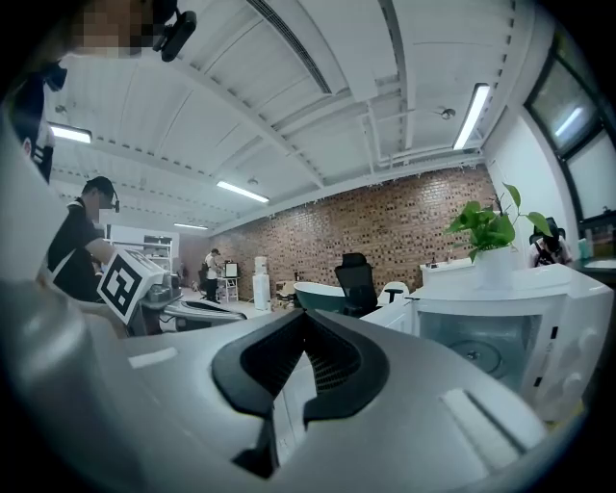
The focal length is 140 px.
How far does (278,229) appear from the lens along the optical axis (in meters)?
3.717

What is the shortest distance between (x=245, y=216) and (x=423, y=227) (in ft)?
15.126

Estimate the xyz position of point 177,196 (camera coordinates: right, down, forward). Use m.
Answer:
(-3.359, -1.179, 2.909)

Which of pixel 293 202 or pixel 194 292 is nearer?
pixel 293 202

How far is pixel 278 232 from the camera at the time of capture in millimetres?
3707

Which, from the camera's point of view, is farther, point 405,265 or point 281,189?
point 281,189

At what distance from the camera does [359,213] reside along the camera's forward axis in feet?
8.868

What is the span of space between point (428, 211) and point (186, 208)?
18.533ft

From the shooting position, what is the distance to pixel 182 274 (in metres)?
4.419

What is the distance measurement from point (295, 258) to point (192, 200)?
126.49 inches

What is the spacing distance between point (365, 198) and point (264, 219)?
2751 millimetres

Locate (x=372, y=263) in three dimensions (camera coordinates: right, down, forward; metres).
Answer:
(1.177, 0.375, 2.506)

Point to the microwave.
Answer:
(500,332)

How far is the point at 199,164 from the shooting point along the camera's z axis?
2066 millimetres

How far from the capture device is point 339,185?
115.59 inches

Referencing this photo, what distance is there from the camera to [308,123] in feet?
5.498

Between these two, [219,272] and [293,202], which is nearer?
[293,202]

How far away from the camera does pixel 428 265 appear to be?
1.866m
